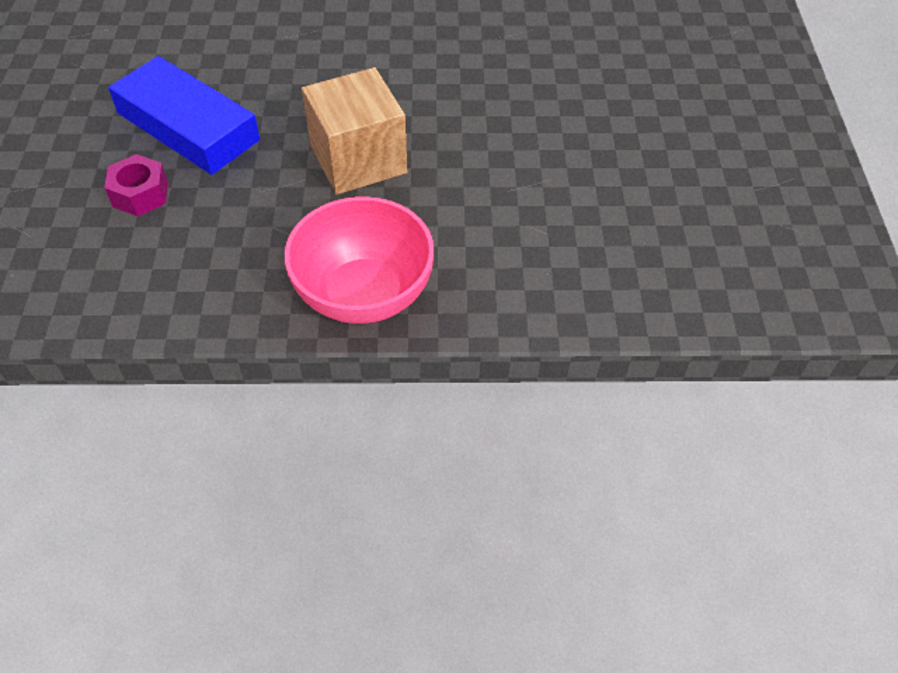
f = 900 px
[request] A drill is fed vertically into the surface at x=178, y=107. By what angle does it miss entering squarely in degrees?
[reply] 0
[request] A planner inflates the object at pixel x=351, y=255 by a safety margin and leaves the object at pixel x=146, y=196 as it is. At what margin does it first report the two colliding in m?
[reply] 0.104
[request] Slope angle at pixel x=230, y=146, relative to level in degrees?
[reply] 90
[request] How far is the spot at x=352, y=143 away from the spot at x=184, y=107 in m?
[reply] 0.122
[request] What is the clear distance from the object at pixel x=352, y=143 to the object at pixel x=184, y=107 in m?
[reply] 0.034
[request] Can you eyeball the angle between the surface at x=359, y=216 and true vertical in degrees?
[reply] 18
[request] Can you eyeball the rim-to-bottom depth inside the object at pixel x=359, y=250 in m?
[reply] 0.031
